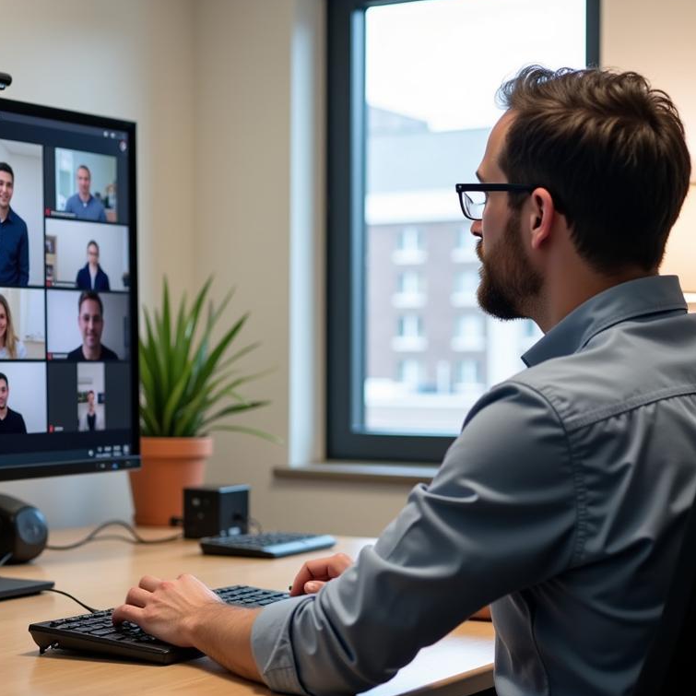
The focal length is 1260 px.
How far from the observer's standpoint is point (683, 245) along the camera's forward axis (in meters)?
2.60

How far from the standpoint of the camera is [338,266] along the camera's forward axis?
3325mm

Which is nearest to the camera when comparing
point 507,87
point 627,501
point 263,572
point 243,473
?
point 627,501

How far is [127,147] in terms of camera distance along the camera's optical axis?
2.14 m

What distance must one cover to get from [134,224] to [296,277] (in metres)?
1.10

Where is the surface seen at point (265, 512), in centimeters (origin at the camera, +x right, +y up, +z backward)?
(-21, -42, -322)

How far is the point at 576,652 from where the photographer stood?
1.17m

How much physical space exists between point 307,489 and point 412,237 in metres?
0.85

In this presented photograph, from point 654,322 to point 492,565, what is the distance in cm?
32

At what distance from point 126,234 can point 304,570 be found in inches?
30.1

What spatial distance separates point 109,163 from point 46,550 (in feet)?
2.38

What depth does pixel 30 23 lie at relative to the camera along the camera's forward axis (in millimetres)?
2756

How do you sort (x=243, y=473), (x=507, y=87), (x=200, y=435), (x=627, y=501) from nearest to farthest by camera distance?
(x=627, y=501)
(x=507, y=87)
(x=200, y=435)
(x=243, y=473)

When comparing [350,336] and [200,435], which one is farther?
[350,336]

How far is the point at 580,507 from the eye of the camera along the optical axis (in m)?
1.14

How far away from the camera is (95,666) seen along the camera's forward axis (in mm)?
1407

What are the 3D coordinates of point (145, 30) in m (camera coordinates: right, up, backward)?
(-0.50, 0.79, -3.15)

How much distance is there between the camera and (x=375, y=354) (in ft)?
11.5

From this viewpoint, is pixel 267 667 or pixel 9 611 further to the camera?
pixel 9 611

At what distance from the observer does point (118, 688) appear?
1.31 m

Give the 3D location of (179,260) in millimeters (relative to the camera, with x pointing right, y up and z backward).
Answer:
(-439, 228, -3283)

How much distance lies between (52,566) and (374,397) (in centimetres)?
148

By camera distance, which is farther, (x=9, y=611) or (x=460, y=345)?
(x=460, y=345)
